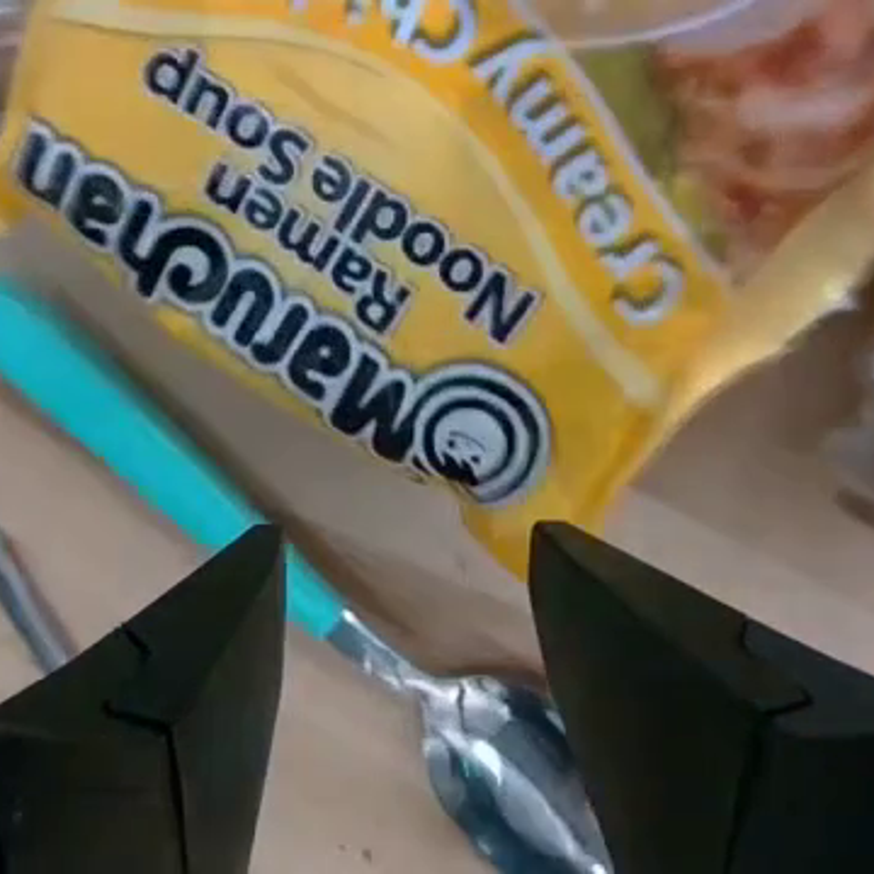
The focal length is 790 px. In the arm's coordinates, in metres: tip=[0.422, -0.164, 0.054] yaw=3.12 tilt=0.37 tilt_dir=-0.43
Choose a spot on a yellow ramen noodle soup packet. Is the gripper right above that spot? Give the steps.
Yellow ramen noodle soup packet: at (353, 270)
Where the gripper would land: (454, 523)
Error right in the image ≈ -0.016 m
Error up in the image ≈ 0.039 m
Image right, in the arm's axes = (cos(yaw), sin(yaw)) = (cos(3.12), sin(3.12)) = (-1.000, 0.022)
Image up, in the arm's axes = (-sin(yaw), cos(yaw)) = (-0.022, -1.000)
Move = error right × image right + error up × image up = -0.016 × (-1.000, 0.022) + 0.039 × (-0.022, -1.000) = (0.015, -0.039) m
Goal = tip + move = (0.422, -0.164) + (0.015, -0.039) = (0.437, -0.203) m
Distance to move = √(0.015² + (-0.039)²) = 0.042 m
Lined up (within 0.02 m)? 0.042 ≥ 0.02, so no
